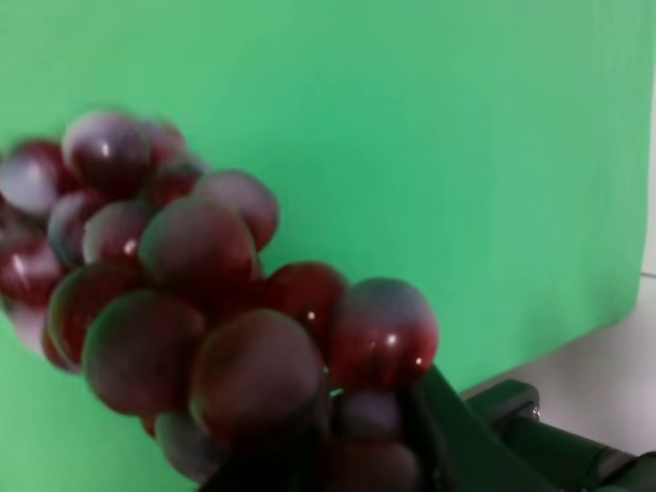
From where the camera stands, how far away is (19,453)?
1.112 feet

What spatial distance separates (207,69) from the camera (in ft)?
1.26

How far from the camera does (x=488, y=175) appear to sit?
56.8 centimetres

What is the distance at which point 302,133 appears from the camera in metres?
0.43

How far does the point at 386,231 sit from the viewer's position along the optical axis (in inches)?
19.50

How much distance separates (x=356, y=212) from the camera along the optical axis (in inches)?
18.62

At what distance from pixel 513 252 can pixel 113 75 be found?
40.8cm

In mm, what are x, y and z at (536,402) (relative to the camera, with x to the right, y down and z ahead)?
(203, 155, 608)

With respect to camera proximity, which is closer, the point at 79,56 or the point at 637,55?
the point at 79,56

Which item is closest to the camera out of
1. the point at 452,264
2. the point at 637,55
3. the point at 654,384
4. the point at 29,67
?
the point at 29,67

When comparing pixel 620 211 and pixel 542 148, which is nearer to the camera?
pixel 542 148

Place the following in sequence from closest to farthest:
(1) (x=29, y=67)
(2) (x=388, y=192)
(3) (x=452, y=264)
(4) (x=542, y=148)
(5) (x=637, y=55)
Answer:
(1) (x=29, y=67), (2) (x=388, y=192), (3) (x=452, y=264), (4) (x=542, y=148), (5) (x=637, y=55)

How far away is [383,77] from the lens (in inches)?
18.62

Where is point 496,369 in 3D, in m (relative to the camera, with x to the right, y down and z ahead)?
(0.166, 0.124, 0.612)

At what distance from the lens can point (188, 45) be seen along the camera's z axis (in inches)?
14.72

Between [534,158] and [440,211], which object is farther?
[534,158]

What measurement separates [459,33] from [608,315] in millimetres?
409

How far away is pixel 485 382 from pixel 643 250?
0.31 m

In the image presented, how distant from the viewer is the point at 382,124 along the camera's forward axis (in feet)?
1.57

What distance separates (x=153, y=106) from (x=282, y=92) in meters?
0.09

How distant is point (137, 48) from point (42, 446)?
227 millimetres

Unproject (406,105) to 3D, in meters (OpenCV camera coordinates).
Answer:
(0.063, -0.108, 0.492)

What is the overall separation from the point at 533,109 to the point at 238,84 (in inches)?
12.77
